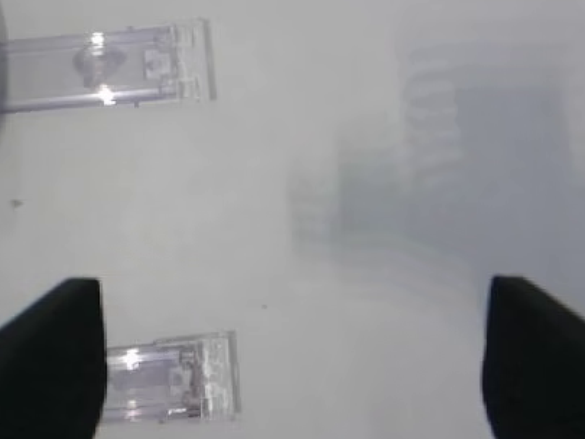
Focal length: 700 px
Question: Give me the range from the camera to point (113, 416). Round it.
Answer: About 34 cm.

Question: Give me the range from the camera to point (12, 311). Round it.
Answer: About 34 cm.

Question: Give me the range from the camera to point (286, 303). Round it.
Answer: About 33 cm.

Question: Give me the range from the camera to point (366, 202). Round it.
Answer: About 33 cm.

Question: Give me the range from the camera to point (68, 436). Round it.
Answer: About 11 cm.

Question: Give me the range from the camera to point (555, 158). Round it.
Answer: About 33 cm.

